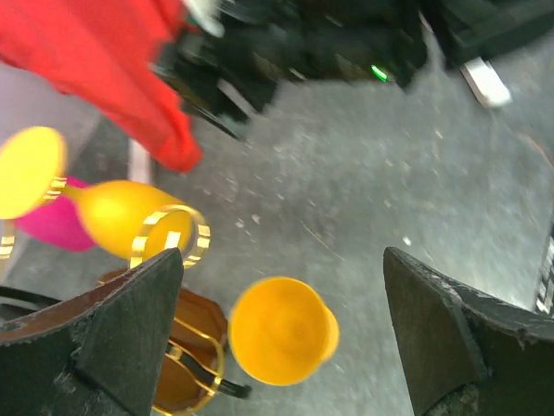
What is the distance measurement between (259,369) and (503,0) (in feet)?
0.97

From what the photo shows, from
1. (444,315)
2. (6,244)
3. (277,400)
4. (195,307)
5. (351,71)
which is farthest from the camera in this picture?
(195,307)

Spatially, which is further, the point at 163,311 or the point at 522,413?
the point at 163,311

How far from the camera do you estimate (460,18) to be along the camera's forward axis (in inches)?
6.72

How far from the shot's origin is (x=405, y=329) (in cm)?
11.6

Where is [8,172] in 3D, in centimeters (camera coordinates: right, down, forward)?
(-20.4, -2.7, 27.8)

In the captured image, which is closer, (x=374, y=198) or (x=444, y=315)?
(x=444, y=315)

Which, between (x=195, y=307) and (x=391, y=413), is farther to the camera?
(x=195, y=307)

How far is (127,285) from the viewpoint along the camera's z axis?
3.97 inches

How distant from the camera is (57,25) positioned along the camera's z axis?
12.92 inches

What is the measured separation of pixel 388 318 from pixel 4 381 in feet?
1.40

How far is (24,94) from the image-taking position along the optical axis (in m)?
0.52

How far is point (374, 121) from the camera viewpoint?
521 mm

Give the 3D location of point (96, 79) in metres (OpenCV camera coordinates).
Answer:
(-0.183, -0.130, 0.367)

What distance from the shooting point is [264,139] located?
55.2cm

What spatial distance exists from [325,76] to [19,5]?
267 mm

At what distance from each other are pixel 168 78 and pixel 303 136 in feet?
1.09

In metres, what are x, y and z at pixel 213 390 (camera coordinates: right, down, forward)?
(-0.063, 0.182, 0.362)

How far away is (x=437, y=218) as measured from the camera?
455 mm

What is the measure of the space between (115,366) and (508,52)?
0.22 metres

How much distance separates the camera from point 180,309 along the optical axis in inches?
18.72

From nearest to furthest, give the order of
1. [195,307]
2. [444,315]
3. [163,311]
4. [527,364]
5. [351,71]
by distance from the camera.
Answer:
[527,364], [444,315], [163,311], [351,71], [195,307]

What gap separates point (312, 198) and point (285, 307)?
7.11 inches
